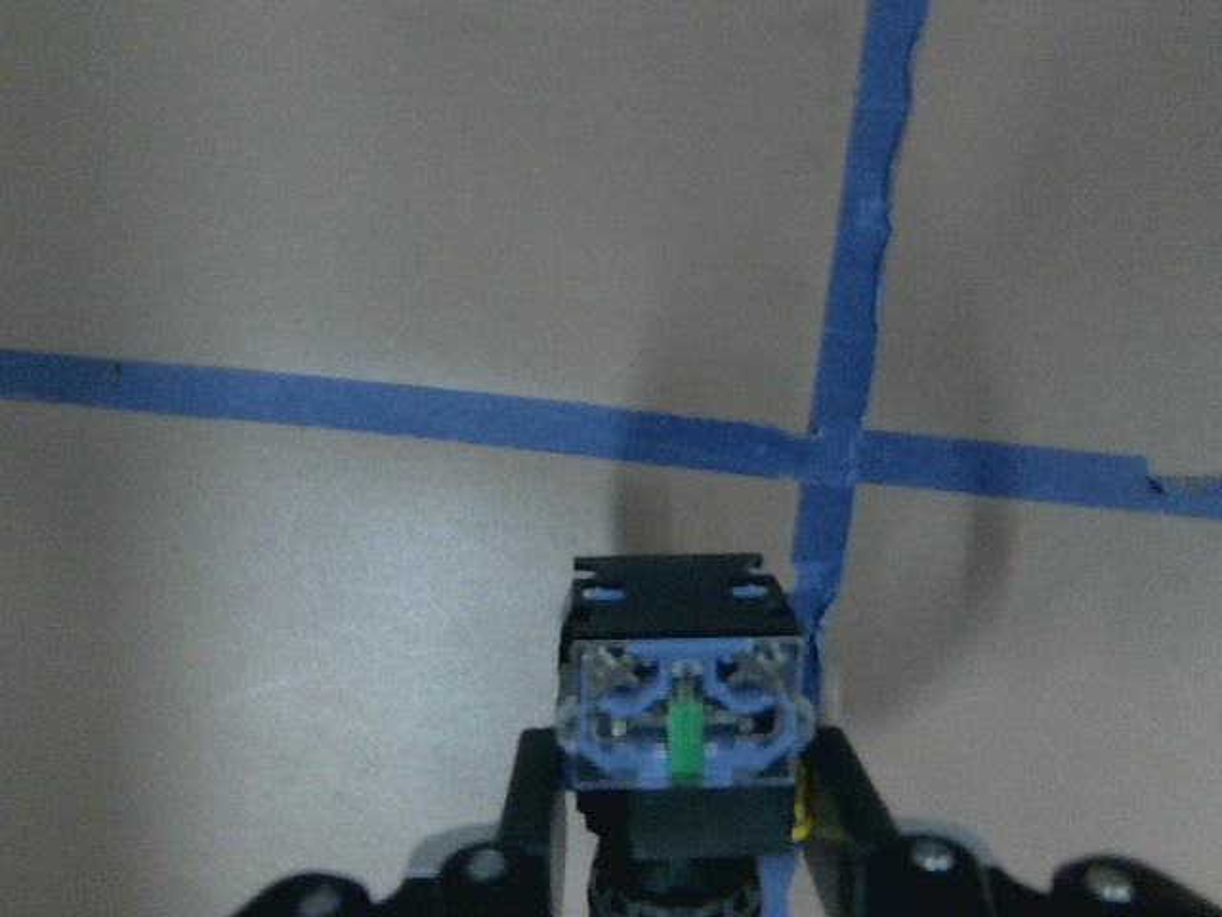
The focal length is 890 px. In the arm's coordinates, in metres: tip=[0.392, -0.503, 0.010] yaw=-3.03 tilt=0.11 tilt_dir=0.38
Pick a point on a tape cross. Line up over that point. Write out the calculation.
Tape cross: at (835, 459)
Where the gripper would land: (680, 781)
Error right in the image ≈ 0.029 m
Error up in the image ≈ 0.057 m
Image right, in the arm's axes = (cos(yaw), sin(yaw)) = (cos(-3.03), sin(-3.03)) = (-0.994, -0.111)
Image up, in the arm's axes = (-sin(yaw), cos(yaw)) = (0.111, -0.994)
Move = error right × image right + error up × image up = 0.029 × (-0.994, -0.111) + 0.057 × (0.111, -0.994) = (-0.022, -0.060) m
Goal = tip + move = (0.392, -0.503) + (-0.022, -0.060) = (0.370, -0.563) m
Length of the move = √((-0.022)² + (-0.060)²) = 0.064 m
Already lined up (within 0.02 m)? 0.064 ≥ 0.02, so no
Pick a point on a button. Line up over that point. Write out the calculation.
Button: at (682, 711)
Where the gripper would land: (680, 781)
Error right in the image ≈ 0.002 m
Error up in the image ≈ 0.023 m
Image right, in the arm's axes = (cos(yaw), sin(yaw)) = (cos(-3.03), sin(-3.03)) = (-0.994, -0.111)
Image up, in the arm's axes = (-sin(yaw), cos(yaw)) = (0.111, -0.994)
Move = error right × image right + error up × image up = 0.002 × (-0.994, -0.111) + 0.023 × (0.111, -0.994) = (0.001, -0.023) m
Goal = tip + move = (0.392, -0.503) + (0.001, -0.023) = (0.393, -0.526) m
Length of the move = √(0.001² + (-0.023)²) = 0.023 m
Already lined up (within 0.02 m)? 0.023 ≥ 0.02, so no
